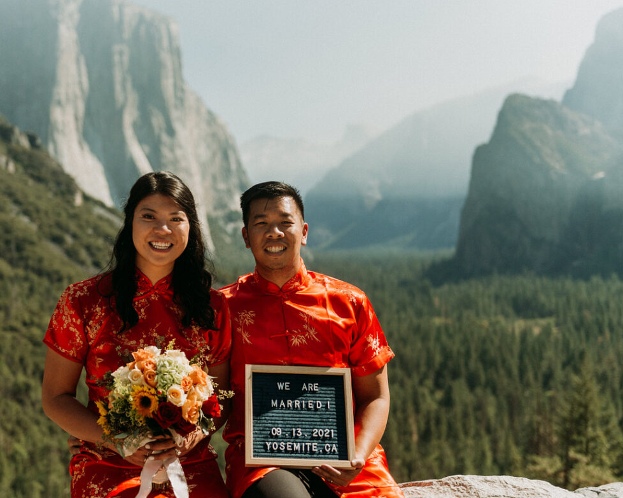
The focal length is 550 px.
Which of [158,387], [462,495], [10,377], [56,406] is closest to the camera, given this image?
[158,387]

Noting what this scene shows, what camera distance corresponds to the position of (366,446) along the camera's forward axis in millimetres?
4403

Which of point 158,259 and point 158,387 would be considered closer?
point 158,387

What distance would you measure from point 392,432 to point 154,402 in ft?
189

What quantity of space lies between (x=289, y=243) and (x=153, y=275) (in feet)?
3.87

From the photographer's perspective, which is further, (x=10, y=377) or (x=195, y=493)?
(x=10, y=377)

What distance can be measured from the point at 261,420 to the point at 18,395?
78.3 meters

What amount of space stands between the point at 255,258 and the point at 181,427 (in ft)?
5.47

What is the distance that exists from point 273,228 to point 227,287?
857mm

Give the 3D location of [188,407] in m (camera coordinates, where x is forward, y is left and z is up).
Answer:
(3.63, 0.81, -1.04)

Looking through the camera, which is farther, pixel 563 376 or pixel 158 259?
pixel 563 376

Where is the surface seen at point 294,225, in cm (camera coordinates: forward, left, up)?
(478, 15, 20)

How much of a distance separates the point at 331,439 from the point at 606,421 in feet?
187

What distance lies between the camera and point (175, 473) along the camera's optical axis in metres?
3.90

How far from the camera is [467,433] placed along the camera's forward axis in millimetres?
67588

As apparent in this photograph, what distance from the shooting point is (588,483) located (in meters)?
34.7

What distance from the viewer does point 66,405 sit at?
4210mm

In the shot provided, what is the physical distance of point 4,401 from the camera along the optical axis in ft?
218

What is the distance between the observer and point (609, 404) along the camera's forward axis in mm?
62506

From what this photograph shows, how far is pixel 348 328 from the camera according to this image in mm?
4836

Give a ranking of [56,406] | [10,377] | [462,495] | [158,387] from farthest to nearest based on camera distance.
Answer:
1. [10,377]
2. [462,495]
3. [56,406]
4. [158,387]

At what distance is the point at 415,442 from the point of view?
65.1 m

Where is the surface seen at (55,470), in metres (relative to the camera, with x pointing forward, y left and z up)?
(54.80, 25.60, -22.10)
